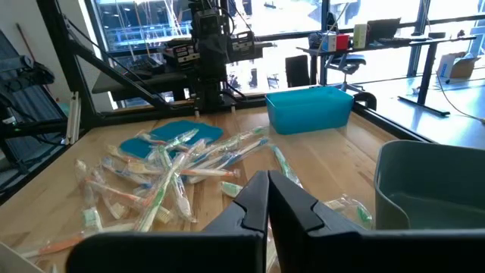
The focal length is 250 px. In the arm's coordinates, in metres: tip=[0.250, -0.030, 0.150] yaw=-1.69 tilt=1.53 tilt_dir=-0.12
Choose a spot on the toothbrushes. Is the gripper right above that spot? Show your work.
Toothbrushes: pixel (167, 174)
Spot straight below the gripper: below the picture
Gap right in the picture ≈ -0.147 m
Gap up in the picture ≈ 0.231 m
Picture right, in the arm's axes = (cos(yaw), sin(yaw)) = (cos(-1.69), sin(-1.69)) = (-0.119, -0.993)
Picture up, in the arm's axes = (-sin(yaw), cos(yaw)) = (0.993, -0.119)
Move = gap right × picture right + gap up × picture up = -0.147 × (-0.119, -0.993) + 0.231 × (0.993, -0.119) = (0.247, 0.118) m
New position = tip + move = (0.250, -0.030) + (0.247, 0.118) = (0.497, 0.088) m
Distance to move = √(0.247² + 0.118²) = 0.274 m
Lined up (within 0.02 m)? 0.274 ≥ 0.02, so no
